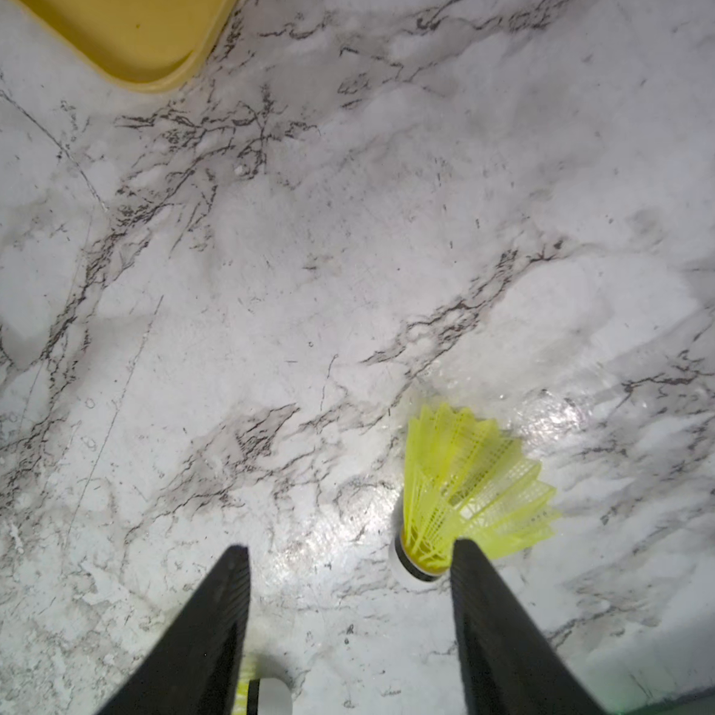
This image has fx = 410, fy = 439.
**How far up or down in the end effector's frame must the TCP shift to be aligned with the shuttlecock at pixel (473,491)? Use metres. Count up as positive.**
-0.058

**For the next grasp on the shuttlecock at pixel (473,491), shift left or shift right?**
right

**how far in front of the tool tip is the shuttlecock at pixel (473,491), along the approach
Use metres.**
0.081

